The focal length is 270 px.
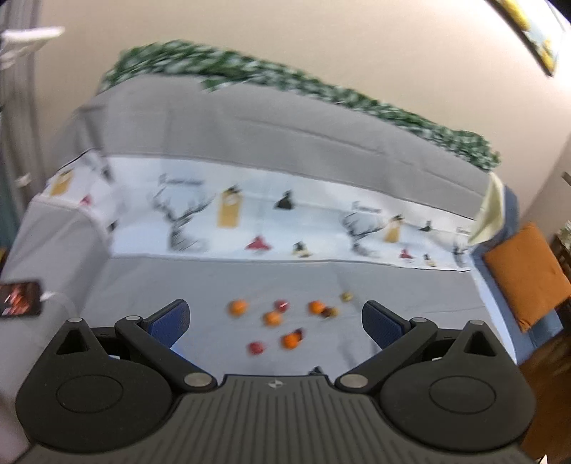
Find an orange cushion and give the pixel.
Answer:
[525, 271]

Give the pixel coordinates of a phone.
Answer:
[20, 298]

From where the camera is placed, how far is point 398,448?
0.117ft

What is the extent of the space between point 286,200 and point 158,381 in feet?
2.58

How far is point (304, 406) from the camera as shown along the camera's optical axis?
0.169 feet

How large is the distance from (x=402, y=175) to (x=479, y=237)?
674 mm

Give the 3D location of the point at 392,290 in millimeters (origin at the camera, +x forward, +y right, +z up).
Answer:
(850, 397, -180)

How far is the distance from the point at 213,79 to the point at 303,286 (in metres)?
0.65

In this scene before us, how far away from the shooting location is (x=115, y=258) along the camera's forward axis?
63.7 cm

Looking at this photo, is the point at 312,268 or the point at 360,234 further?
the point at 360,234

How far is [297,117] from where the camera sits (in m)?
0.71

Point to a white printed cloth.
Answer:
[250, 221]

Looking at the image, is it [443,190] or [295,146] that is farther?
[443,190]

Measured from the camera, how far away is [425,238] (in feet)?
3.36

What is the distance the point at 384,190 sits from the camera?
0.87m

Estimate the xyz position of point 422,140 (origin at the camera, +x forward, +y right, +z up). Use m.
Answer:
(0.824, 0.530, 0.360)

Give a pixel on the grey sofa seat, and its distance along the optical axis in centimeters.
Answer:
[214,286], 69.2 centimeters

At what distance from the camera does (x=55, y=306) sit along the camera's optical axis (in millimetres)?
363

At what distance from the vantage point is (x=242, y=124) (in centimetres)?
68.3

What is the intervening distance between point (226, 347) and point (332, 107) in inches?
28.71

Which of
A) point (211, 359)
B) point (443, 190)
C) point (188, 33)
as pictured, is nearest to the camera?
point (211, 359)
